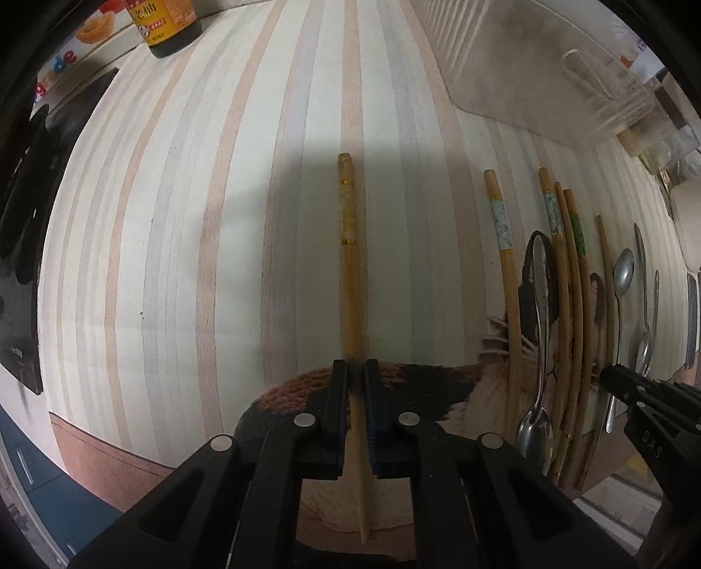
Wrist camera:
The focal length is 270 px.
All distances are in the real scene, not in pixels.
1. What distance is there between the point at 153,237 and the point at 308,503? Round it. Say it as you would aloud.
Eighteen centimetres
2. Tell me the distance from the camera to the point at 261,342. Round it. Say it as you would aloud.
Thirteen centimetres
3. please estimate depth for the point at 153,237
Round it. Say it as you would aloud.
Thirteen centimetres
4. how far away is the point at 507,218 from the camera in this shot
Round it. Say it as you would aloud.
Fourteen centimetres
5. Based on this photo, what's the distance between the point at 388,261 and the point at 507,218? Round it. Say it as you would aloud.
Eight centimetres
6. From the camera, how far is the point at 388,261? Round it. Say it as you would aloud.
Thirteen centimetres
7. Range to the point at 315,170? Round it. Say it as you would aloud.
Fourteen centimetres
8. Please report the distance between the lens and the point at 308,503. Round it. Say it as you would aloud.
Twelve centimetres
